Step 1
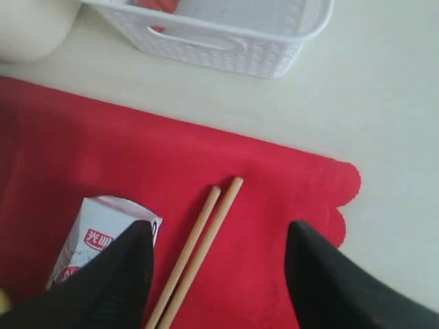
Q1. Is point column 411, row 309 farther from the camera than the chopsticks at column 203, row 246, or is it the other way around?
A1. The chopsticks at column 203, row 246

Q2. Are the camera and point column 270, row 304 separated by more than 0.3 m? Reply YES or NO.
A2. NO

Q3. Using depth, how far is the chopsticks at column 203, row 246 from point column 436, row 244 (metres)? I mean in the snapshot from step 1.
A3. 0.162 m

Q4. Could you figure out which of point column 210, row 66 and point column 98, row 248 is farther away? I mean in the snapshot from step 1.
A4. Point column 210, row 66

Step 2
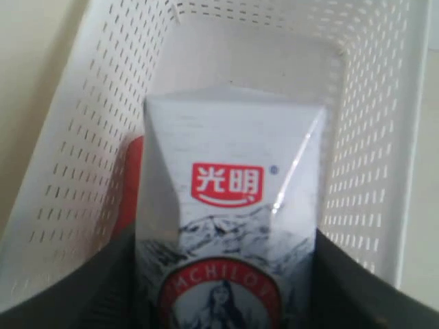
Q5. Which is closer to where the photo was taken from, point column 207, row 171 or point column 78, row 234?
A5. Point column 207, row 171

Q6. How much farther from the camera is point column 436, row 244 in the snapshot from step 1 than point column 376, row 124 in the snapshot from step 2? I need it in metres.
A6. 0.074 m

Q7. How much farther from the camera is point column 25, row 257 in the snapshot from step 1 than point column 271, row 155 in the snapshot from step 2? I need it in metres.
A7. 0.172 m

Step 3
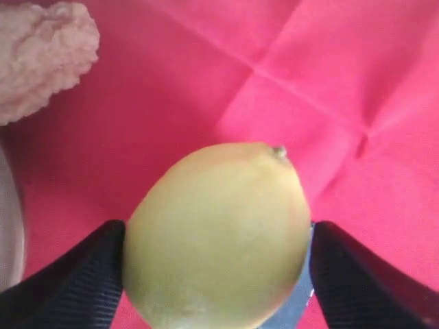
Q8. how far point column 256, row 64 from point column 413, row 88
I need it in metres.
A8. 0.061 m

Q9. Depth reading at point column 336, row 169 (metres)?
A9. 0.137 m

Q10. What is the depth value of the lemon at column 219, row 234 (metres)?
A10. 0.096 m

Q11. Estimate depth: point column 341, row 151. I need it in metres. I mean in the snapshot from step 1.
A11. 0.248 m

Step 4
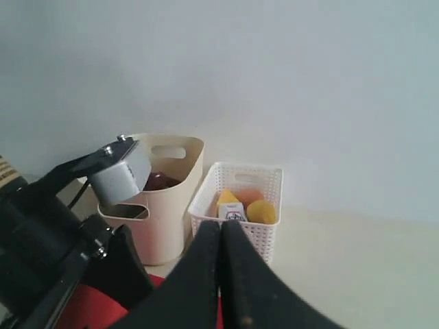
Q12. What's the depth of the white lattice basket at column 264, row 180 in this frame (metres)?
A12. 0.702 m

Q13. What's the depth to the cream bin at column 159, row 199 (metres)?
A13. 0.491 m

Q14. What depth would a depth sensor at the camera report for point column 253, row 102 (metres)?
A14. 0.643 m

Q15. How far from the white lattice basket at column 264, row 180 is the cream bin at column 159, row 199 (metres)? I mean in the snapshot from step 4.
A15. 0.278 m

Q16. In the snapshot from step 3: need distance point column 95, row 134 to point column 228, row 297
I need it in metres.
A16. 0.084 m

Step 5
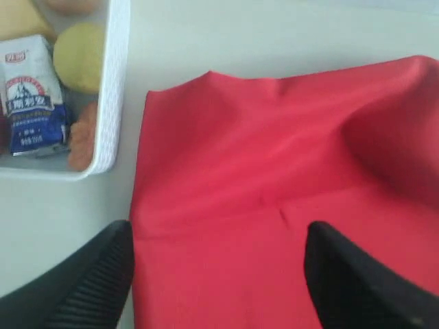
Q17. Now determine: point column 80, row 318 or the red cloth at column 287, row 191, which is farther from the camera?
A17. The red cloth at column 287, row 191

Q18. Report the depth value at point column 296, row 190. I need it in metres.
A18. 0.322 m

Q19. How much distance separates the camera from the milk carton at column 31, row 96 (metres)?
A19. 0.282 m

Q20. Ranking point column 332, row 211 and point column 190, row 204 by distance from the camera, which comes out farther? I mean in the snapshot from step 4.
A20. Point column 332, row 211

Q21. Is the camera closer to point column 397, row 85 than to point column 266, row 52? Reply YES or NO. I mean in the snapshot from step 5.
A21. YES

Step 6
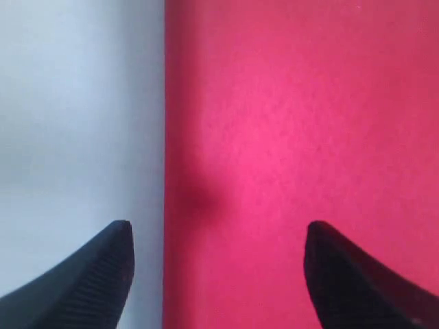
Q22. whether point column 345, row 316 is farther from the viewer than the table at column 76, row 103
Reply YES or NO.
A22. NO

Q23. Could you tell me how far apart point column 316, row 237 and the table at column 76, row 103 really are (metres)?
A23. 0.114 m

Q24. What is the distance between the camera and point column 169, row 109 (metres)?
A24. 0.151 m

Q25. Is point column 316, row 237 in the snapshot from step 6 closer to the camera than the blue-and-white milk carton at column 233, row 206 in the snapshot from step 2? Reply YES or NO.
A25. NO

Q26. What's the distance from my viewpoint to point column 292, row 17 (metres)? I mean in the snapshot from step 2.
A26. 0.221 m

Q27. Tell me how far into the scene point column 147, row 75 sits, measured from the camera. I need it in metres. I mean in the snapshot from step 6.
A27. 0.151 m

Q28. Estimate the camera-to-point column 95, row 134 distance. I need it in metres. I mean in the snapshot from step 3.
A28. 0.139 m

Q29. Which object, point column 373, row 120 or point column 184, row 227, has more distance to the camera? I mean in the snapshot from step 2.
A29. Point column 373, row 120

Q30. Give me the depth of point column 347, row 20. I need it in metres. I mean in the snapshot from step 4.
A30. 0.548 m

